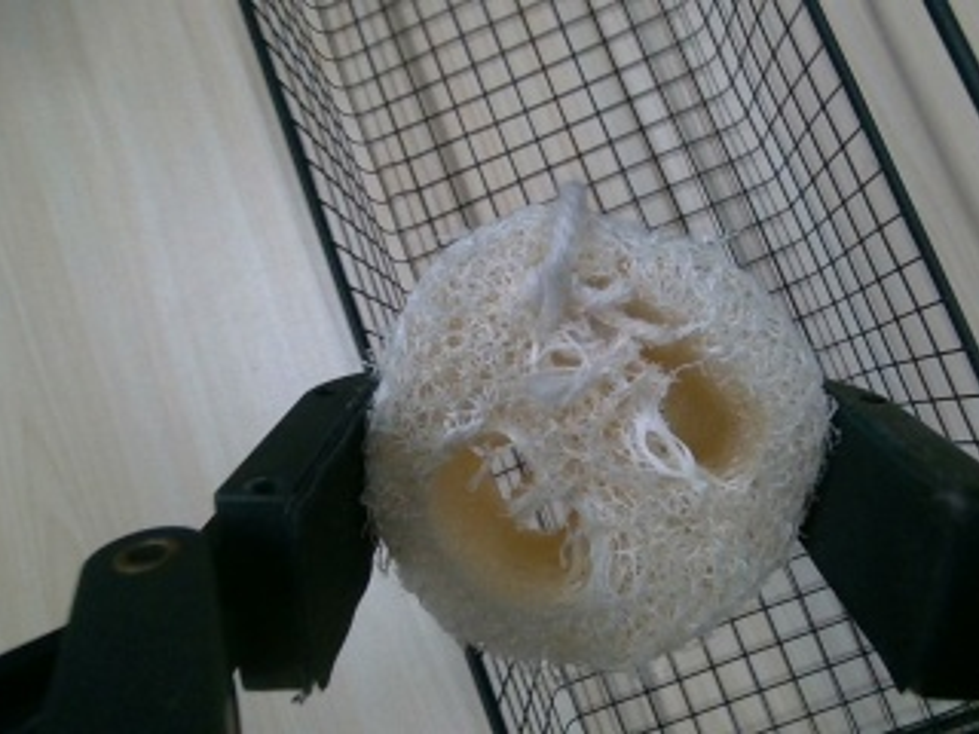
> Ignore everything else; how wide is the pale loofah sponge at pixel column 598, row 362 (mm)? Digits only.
52
